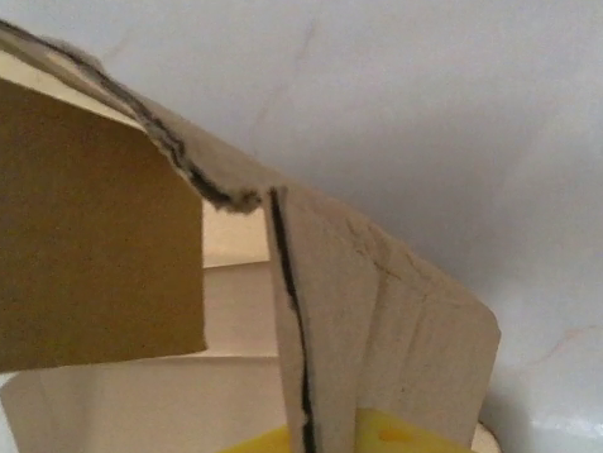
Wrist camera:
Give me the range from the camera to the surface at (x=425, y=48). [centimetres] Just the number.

19.5

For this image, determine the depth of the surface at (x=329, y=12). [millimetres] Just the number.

216

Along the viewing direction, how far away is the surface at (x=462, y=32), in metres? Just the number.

0.186

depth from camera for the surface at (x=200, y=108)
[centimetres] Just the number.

26.7

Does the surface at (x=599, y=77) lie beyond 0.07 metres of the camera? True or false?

true

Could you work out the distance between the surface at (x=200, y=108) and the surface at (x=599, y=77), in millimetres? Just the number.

185

